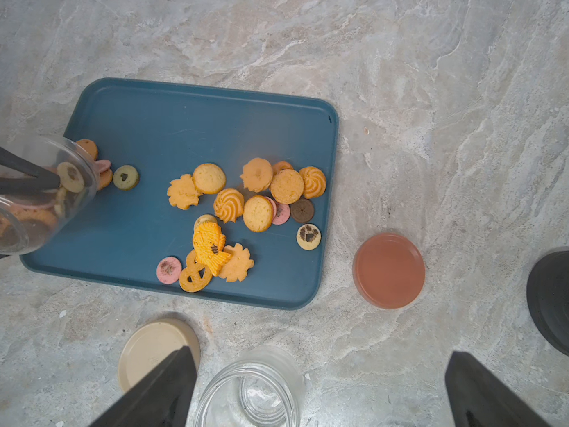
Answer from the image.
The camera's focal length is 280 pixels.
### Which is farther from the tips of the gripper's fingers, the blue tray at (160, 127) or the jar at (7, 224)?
The blue tray

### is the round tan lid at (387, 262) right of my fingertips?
Yes

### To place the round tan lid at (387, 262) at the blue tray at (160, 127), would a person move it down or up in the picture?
Up

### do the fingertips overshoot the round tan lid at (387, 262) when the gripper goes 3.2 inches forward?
No

